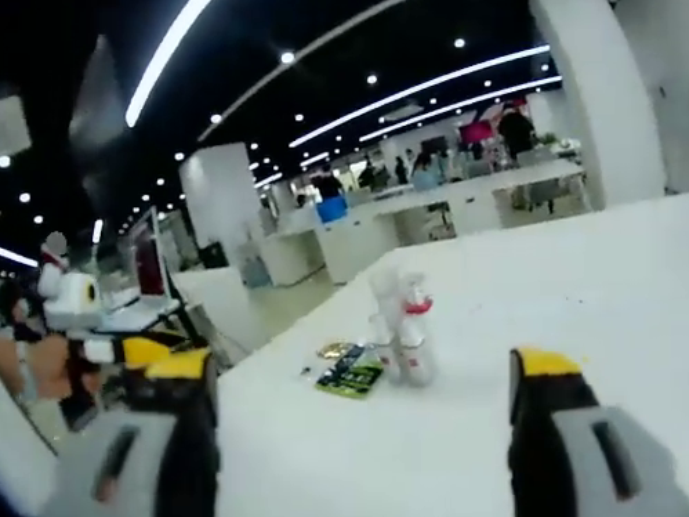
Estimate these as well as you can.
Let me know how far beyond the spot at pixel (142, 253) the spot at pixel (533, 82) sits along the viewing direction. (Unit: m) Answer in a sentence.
Depth-wise, the spot at pixel (533, 82) exceeds the spot at pixel (142, 253) by 3.162 m.

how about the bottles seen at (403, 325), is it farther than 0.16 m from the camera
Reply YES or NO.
YES.

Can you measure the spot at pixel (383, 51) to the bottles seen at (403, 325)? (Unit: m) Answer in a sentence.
The distance separating the spot at pixel (383, 51) and the bottles seen at (403, 325) is roughly 3.963 m.

